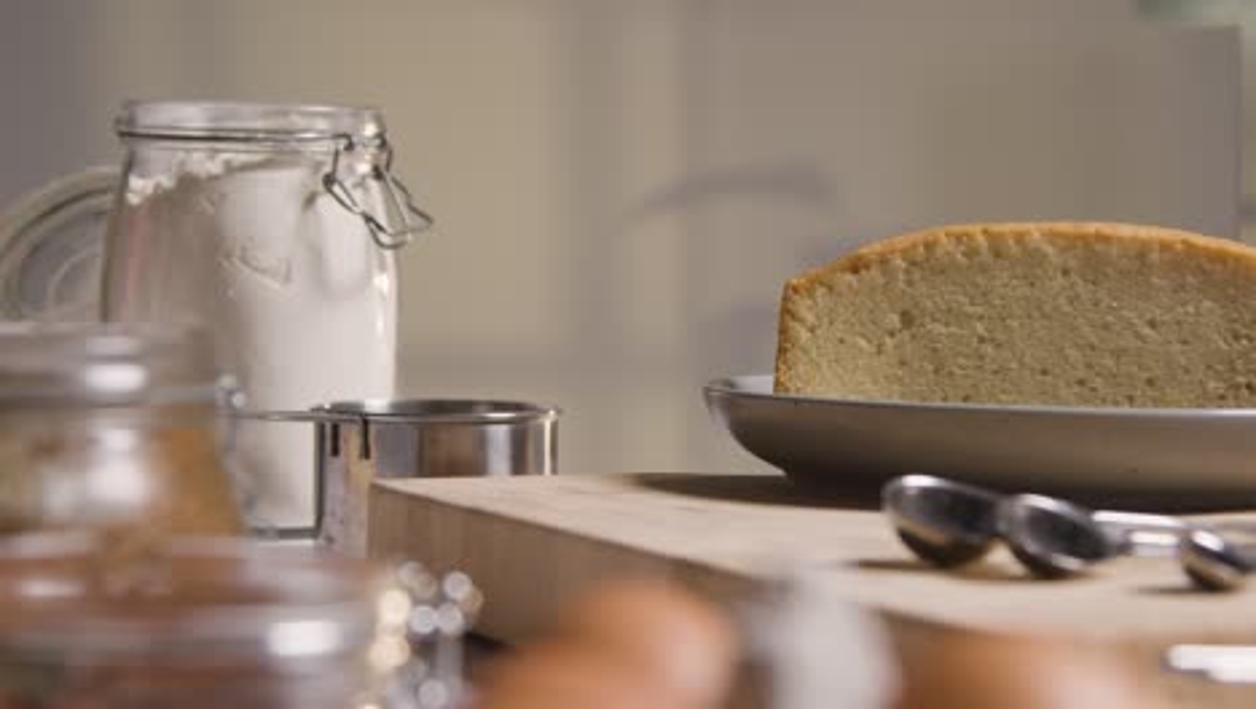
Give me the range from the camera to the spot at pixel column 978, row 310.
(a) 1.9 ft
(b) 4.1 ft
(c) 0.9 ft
(b) 4.1 ft
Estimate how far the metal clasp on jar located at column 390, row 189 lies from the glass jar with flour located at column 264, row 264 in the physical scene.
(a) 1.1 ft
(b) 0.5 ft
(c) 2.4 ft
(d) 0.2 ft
(d) 0.2 ft
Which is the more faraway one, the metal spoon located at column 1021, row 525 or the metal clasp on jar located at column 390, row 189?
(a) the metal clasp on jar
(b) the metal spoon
(a) the metal clasp on jar
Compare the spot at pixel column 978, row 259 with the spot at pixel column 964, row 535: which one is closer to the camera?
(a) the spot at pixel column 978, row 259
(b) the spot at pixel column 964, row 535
(b) the spot at pixel column 964, row 535
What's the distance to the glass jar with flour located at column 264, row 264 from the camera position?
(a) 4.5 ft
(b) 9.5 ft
(a) 4.5 ft
